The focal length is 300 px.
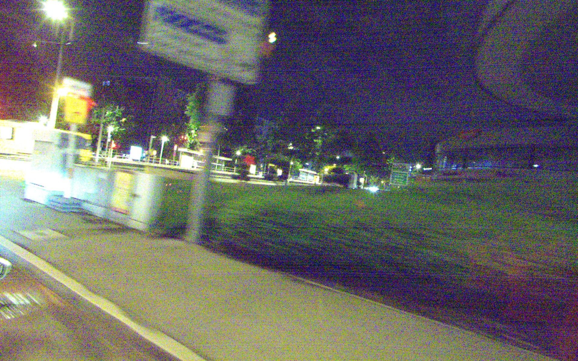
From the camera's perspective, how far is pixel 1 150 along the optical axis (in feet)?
92.9

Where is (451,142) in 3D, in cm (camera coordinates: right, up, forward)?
(2722, 749, 5017)

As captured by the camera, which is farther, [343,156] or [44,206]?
[343,156]

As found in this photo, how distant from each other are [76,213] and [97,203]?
0.51 metres

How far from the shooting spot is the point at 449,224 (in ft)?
14.2

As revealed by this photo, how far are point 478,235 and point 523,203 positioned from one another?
2.82m

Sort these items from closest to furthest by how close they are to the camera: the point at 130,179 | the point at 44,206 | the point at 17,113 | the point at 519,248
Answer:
the point at 519,248 → the point at 130,179 → the point at 44,206 → the point at 17,113

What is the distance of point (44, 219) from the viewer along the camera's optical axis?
6.09 metres

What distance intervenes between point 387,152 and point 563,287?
76.1m

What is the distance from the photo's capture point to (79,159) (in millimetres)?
8159

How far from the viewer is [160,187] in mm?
6372

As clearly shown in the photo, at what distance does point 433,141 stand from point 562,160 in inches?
813

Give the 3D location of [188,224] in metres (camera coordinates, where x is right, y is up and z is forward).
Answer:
(-2.33, -0.78, 6.76)

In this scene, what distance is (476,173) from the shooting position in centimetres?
4423

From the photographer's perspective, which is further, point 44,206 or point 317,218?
point 44,206

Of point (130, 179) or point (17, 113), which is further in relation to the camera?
point (17, 113)

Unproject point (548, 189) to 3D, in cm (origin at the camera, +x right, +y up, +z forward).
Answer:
(574, -3, 660)

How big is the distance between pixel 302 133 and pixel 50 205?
119ft

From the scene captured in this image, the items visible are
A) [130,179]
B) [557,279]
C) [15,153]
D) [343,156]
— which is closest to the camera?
[557,279]

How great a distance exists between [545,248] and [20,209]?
981 cm

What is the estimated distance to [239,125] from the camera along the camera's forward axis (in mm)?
29603

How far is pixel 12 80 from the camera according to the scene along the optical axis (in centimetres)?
4949

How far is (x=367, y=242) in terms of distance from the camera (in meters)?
4.25
